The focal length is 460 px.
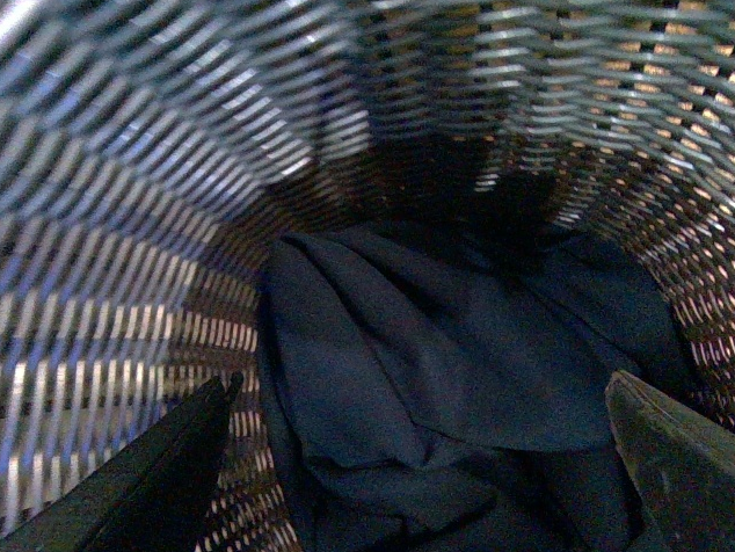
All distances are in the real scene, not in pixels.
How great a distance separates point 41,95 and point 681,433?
182 mm

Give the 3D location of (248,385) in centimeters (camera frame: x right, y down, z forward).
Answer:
(-8.3, 7.6, 32.1)

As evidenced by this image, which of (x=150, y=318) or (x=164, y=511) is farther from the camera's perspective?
(x=150, y=318)

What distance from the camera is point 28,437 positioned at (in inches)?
7.06

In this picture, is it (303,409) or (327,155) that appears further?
(303,409)

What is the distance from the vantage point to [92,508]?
63 mm

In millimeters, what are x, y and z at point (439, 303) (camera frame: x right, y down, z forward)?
(43, 16, 274)

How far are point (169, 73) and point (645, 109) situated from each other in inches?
7.33

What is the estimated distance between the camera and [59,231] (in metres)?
0.171

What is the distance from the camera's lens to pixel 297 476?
32.3 cm

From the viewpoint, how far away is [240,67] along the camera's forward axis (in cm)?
16.9

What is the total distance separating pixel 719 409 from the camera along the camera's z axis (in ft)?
0.859

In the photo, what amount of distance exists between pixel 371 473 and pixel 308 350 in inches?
3.40

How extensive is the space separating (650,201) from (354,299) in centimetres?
16.8

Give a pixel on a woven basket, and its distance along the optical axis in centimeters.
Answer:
(125, 230), 19.7 centimeters

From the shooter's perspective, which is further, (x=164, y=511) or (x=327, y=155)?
(x=327, y=155)

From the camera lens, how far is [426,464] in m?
0.264

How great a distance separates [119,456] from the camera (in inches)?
2.89
